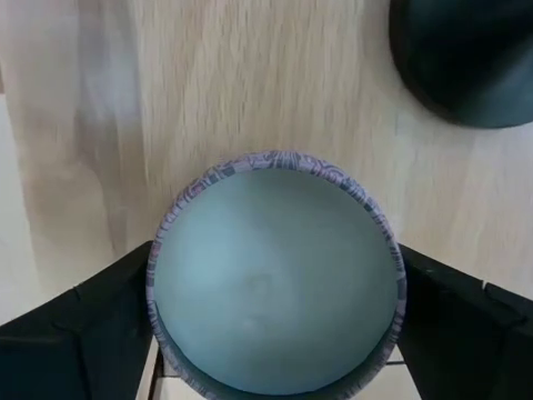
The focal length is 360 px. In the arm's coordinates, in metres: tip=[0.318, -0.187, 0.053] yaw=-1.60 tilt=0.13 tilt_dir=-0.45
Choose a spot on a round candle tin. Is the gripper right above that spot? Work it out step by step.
Round candle tin: at (275, 272)
Where the gripper would land: (276, 261)
Offset right in the image ≈ -0.003 m
Offset up in the image ≈ 0.003 m
Image right, in the arm's axes = (cos(yaw), sin(yaw)) = (cos(-1.60), sin(-1.60)) = (-0.029, -1.000)
Image up, in the arm's axes = (-sin(yaw), cos(yaw)) = (1.000, -0.029)
Move = offset right × image right + offset up × image up = -0.003 × (-0.029, -1.000) + 0.003 × (1.000, -0.029) = (0.003, 0.003) m
New position = tip + move = (0.318, -0.187) + (0.003, 0.003) = (0.321, -0.184) m
Distance to move = √(0.003² + 0.003²) = 0.004 m
Lined up (within 0.02 m)? 0.004 < 0.02, so yes
